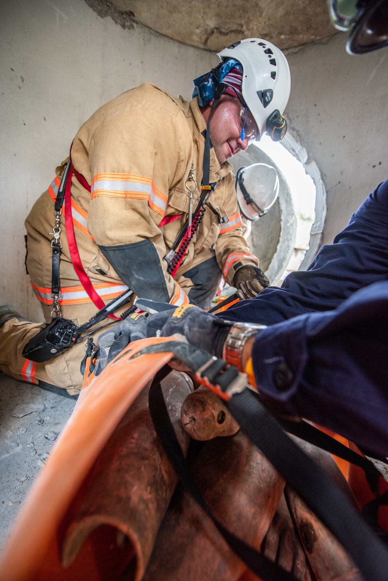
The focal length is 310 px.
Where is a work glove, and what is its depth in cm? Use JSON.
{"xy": [128, 335], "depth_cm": 57.7}
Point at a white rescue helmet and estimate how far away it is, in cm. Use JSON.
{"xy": [263, 82], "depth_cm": 87.3}
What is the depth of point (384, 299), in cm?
31.6
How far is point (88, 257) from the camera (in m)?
0.823
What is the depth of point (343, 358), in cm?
34.6
